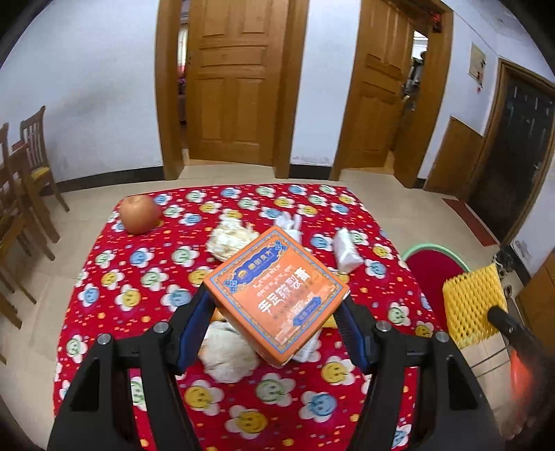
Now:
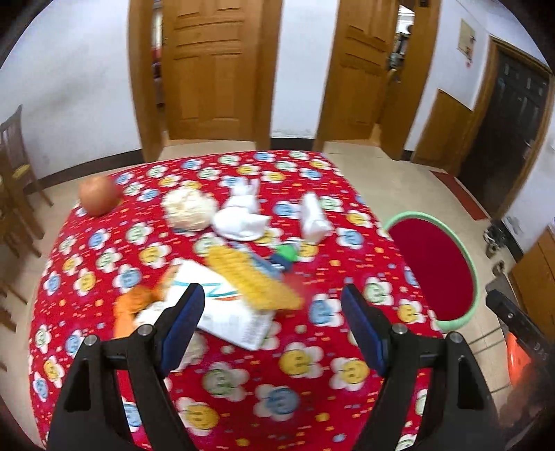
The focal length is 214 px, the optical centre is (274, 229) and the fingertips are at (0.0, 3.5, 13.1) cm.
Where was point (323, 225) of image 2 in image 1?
[355, 258]
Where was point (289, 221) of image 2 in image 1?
[324, 252]
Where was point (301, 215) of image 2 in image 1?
[335, 248]
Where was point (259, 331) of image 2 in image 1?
[305, 347]
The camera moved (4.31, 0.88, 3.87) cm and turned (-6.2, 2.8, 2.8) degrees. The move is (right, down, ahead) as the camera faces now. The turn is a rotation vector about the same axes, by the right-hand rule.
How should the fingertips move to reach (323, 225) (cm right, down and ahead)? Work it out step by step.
Same point in image 1: (355, 258)
Lens distortion: too large to triangulate
Estimated depth ≈ 25.1 cm
Right of the camera = (x - centre x) · depth / focal length = (323 - 274) · 25.1 / 214 = 5.7 cm
Down from the camera = (y - centre y) · depth / focal length = (225 - 229) · 25.1 / 214 = -0.5 cm
From the fingertips = (right, down, depth) - fingertips = (5.7, -0.5, 25.1) - (0.0, 3.5, 13.1) = (5.7, -4.0, 12.0) cm
Between the fingers? no
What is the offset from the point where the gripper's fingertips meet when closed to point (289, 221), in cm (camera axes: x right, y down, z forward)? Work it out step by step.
Same point in image 1: (324, 252)
Lens distortion: too large to triangulate
Estimated depth ≈ 29.6 cm
Right of the camera = (x - centre x) · depth / focal length = (289 - 274) · 29.6 / 214 = 2.1 cm
Down from the camera = (y - centre y) · depth / focal length = (221 - 229) · 29.6 / 214 = -1.1 cm
From the fingertips = (right, down, depth) - fingertips = (2.1, -1.1, 29.6) - (0.0, 3.5, 13.1) = (2.1, -4.6, 16.5) cm
Between the fingers? no
